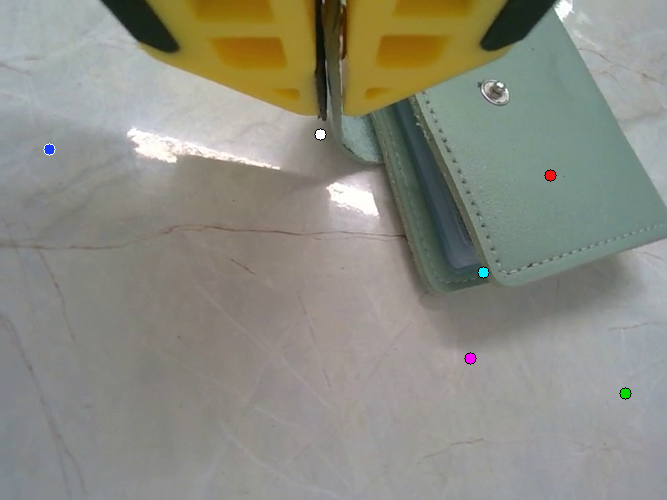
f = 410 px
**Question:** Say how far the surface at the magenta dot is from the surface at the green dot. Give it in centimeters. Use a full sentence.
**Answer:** In the real scene, the surface at the magenta dot and the surface at the green dot are separated by 5.1 centimetres, point to point.

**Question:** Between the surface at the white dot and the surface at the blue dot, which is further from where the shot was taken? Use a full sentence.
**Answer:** Comparing the surface at the blue dot with the surface at the white dot, the object at greater depth is the surface at the white dot.

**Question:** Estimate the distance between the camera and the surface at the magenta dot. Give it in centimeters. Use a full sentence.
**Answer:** The range from the camera to the surface at the magenta dot is 10.6 centimetres.

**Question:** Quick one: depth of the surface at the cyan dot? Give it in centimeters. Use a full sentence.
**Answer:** The estimated depth of the surface at the cyan dot from the camera is 10.7 centimetres.

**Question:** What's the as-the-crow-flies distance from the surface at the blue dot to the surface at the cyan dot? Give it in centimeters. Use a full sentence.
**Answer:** The distance separating the surface at the blue dot and the surface at the cyan dot is roughly 10.9 centimetres.

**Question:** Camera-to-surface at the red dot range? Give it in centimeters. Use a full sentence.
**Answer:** The depth at the surface at the red dot is 10.8 centimetres.

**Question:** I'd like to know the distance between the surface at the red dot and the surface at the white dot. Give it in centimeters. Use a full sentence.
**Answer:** The real-world distance between the surface at the red dot and the surface at the white dot is approximately 6.3 centimetres.

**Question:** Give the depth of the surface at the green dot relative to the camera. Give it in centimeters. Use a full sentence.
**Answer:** The depth at the surface at the green dot is 11.6 centimetres.

